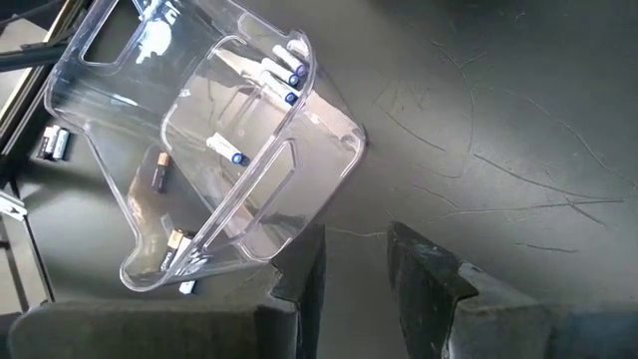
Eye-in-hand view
> To switch this shot from landscape to portrait, suppose you rotate it a quarter turn to the left, counterclockwise. Would the white battery at (293, 63) then sit above or below the black-and-copper battery at (158, 182)?
above
> Suppose the black-and-copper battery at (158, 182) gets bumped rightward in the photo. Does that move it toward the centre?
yes
